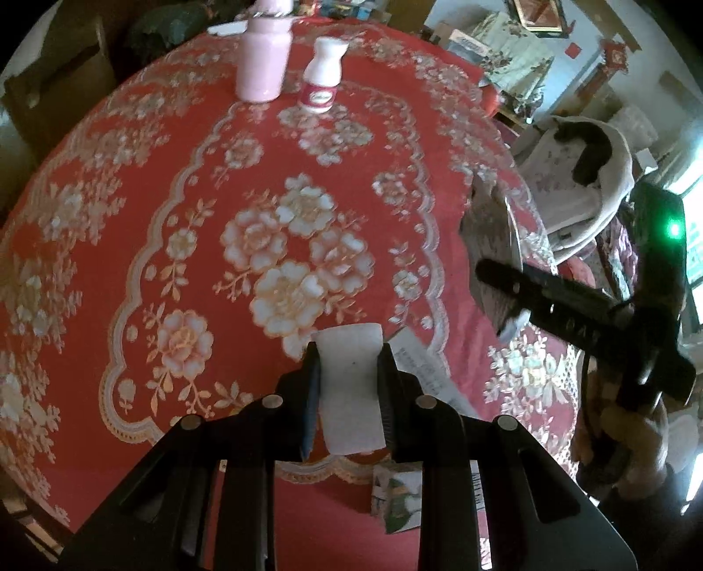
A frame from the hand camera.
Prompt: If I'm looking through this camera, how far away is the pink bottle, in cm? If it isn't there, say 'missing'.
Response: Approximately 24 cm

